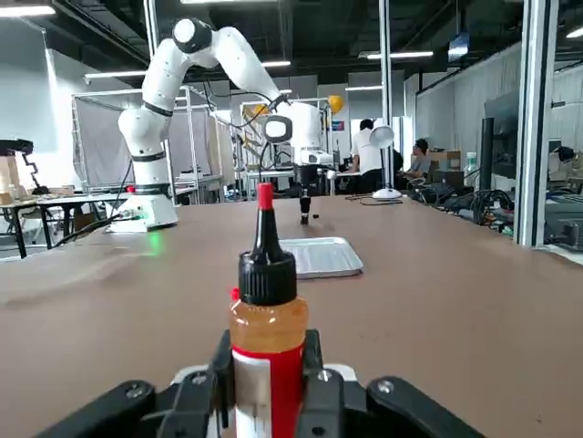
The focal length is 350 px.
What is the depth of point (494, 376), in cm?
32.3
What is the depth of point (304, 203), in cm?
109.3
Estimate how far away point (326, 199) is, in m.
1.753
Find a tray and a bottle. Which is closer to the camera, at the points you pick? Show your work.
Tray: pixel (322, 257), depth ≈ 71.3 cm
Bottle: pixel (268, 324), depth ≈ 12.2 cm
Comparison: 12.2 < 71.3
Answer: bottle
